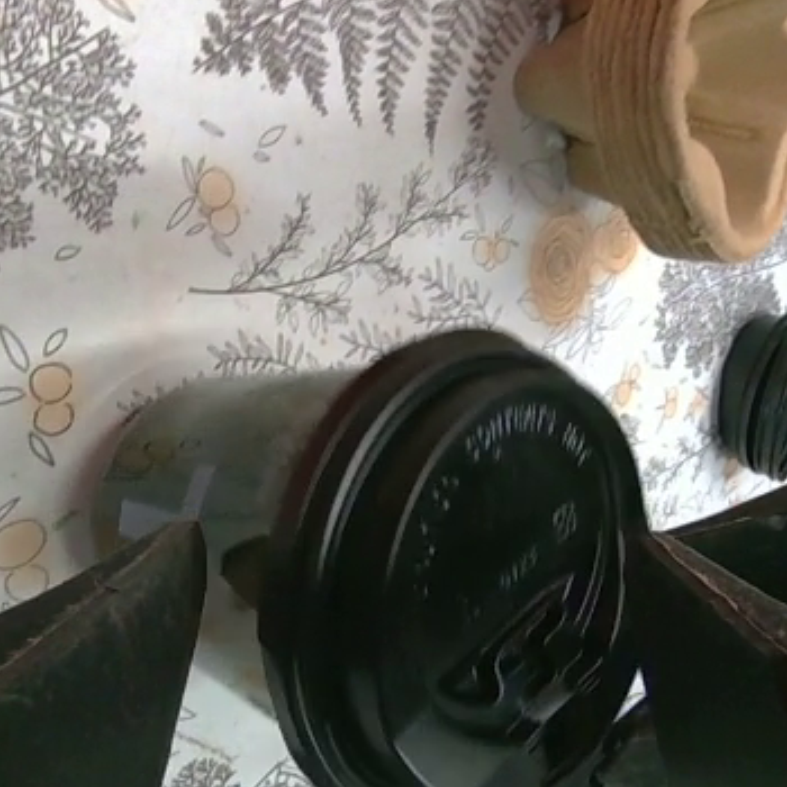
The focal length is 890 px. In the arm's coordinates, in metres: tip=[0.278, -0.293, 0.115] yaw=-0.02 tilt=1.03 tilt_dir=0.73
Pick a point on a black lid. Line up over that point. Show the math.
Black lid: pixel (448, 673)
Spot straight below the gripper: (415, 546)
Error right in the picture: about -0.005 m (measured parallel to the ground, though from here the point appears right of the landing spot)
Error up in the picture: about -0.018 m
Picture right, in the arm's axes = (cos(yaw), sin(yaw)) = (cos(-0.02), sin(-0.02)) = (1.000, -0.020)
Picture up, in the arm's axes = (-sin(yaw), cos(yaw)) = (0.020, 1.000)
Move = error right * picture right + error up * picture up = -0.005 * (1.000, -0.020) + (-0.018) * (0.020, 1.000) = (-0.005, -0.018) m
Target = tip + move = (0.278, -0.293) + (-0.005, -0.018) = (0.273, -0.311) m
Distance to move = sqrt((-0.005)^2 + (-0.018)^2) = 0.019 m
Lined up already (within 0.02 m)? 0.019 < 0.02, so yes
